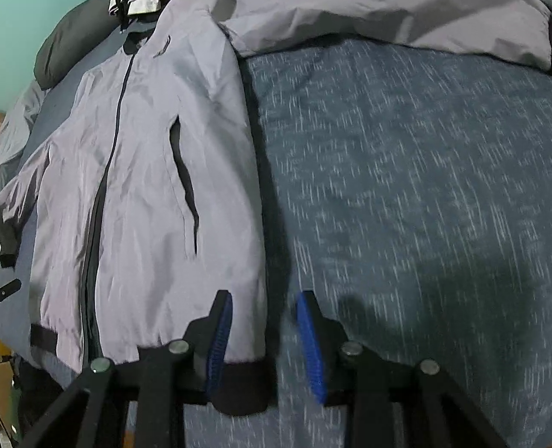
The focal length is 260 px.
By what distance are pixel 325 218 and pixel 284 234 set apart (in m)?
0.032

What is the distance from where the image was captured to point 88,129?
0.370 m

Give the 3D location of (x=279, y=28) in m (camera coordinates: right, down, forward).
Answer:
(0.006, -0.213, 0.230)

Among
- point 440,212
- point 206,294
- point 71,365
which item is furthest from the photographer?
point 71,365

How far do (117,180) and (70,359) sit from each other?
0.246 metres

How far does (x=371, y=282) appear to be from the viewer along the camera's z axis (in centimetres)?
15.4

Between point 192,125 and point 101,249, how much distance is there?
7.09 inches

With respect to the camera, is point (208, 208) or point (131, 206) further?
point (131, 206)

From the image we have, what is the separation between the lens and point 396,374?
0.068 metres

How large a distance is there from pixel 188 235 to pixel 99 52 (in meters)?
0.928

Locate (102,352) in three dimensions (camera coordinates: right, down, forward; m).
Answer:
(-0.189, 0.142, 0.218)

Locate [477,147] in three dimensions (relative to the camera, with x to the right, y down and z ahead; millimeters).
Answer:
(144, -55, 141)

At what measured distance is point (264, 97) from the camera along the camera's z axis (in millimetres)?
250

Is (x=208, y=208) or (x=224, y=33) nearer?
(x=208, y=208)

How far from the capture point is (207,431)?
15.9 centimetres

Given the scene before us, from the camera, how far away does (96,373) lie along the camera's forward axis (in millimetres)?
57

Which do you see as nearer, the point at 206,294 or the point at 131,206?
the point at 206,294

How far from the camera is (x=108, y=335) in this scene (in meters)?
0.203

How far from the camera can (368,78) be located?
8.06 inches

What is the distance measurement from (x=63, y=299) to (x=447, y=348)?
404mm

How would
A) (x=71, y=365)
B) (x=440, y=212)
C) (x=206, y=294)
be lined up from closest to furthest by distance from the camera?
1. (x=440, y=212)
2. (x=206, y=294)
3. (x=71, y=365)

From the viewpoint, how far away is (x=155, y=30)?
0.355 meters

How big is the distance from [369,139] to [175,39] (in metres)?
0.312
